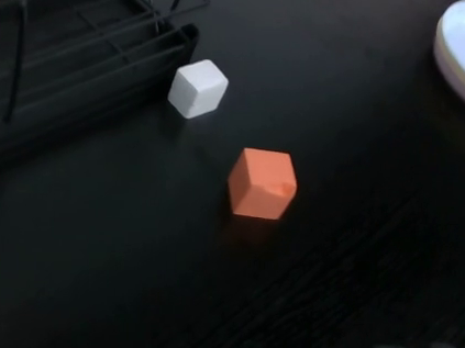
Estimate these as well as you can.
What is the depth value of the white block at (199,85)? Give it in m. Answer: 0.531
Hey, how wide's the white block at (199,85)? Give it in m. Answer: 0.047
